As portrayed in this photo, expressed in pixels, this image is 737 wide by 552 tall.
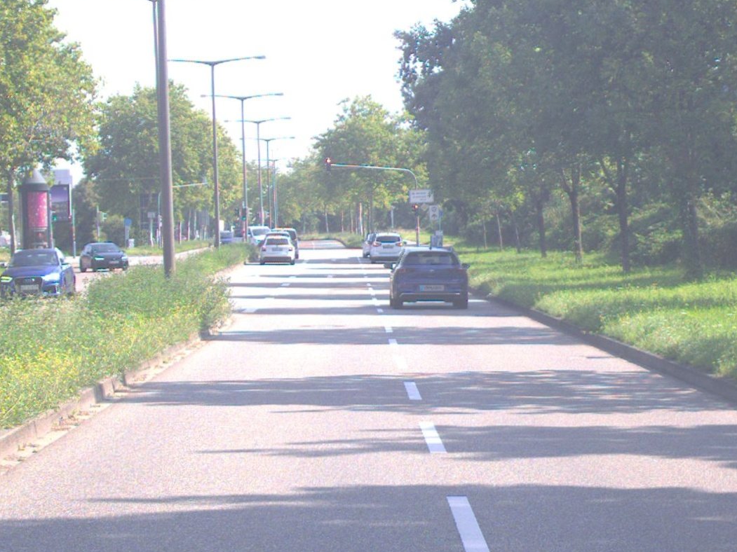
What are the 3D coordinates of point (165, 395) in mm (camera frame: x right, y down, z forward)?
(-1993, 1164, 23563)

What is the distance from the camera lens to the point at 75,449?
687 inches

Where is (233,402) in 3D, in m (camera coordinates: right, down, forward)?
(-1.27, 1.18, 22.60)

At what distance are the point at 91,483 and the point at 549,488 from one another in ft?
9.45

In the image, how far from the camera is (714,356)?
26698 millimetres

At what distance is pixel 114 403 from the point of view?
22372mm

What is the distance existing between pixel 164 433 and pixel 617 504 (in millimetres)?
5846

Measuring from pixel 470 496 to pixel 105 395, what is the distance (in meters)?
7.88

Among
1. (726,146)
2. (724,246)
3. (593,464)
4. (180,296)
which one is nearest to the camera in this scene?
(593,464)

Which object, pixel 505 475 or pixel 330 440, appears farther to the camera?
pixel 330 440

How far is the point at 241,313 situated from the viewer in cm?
4369

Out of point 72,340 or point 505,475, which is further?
point 72,340

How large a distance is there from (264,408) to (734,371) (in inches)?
226

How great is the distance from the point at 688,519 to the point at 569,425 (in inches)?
269

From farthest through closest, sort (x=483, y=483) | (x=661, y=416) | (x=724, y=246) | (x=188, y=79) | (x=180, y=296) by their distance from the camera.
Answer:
(x=724, y=246) > (x=188, y=79) > (x=180, y=296) > (x=661, y=416) > (x=483, y=483)

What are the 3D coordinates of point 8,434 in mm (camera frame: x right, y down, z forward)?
(-2459, 1077, 16426)

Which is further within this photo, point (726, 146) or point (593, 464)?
point (726, 146)

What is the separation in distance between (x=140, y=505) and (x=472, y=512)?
1.92 metres

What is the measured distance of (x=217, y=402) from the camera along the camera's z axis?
22650 mm

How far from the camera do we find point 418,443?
1803cm

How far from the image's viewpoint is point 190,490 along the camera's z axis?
14.7 meters

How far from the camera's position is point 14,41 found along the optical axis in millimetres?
68029

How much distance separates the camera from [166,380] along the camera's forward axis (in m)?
26.3
